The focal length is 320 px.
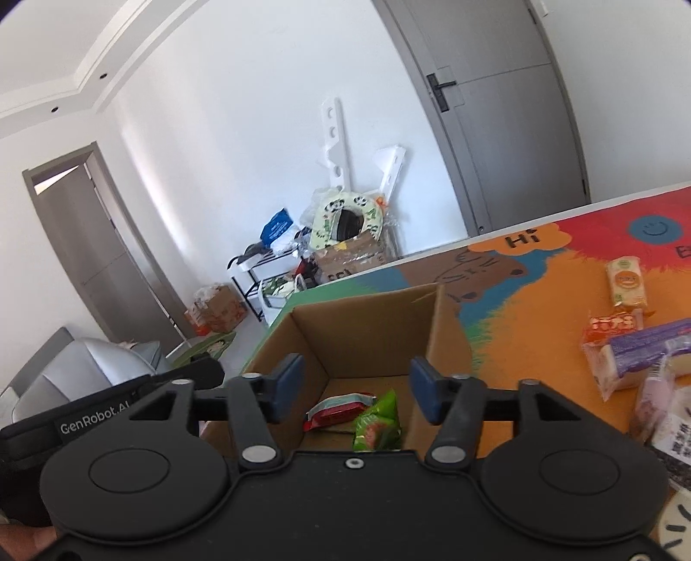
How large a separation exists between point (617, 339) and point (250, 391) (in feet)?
0.850

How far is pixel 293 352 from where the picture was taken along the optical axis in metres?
0.299

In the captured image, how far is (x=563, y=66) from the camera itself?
1144 mm

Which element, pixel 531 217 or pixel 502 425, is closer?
pixel 502 425

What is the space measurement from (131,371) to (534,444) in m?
0.895

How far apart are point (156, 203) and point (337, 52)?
181.3 cm

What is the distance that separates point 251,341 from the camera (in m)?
2.125

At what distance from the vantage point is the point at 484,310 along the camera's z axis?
0.345 metres

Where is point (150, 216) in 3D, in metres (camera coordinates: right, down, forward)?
(-1.703, -0.571, 2.268)

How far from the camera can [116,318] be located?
213.0 cm

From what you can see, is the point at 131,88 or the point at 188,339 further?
the point at 188,339

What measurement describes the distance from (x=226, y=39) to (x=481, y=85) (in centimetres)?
157.8

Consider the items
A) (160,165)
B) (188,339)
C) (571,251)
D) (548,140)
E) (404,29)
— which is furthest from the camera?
(188,339)

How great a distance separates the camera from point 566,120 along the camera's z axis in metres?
1.362

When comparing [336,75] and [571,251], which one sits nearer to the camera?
[571,251]

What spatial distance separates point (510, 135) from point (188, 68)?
209.7 cm

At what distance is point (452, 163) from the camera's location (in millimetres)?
1669

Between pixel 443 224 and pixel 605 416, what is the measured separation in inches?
70.70

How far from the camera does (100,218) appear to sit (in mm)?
2014

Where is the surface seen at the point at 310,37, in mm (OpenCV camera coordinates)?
(-251, -1414, 1431)

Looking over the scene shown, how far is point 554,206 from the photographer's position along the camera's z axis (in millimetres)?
1641

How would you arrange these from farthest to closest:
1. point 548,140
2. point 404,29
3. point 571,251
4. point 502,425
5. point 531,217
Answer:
point 531,217
point 548,140
point 404,29
point 571,251
point 502,425

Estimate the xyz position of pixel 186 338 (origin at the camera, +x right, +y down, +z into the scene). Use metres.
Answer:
(-1.534, 0.486, 2.638)
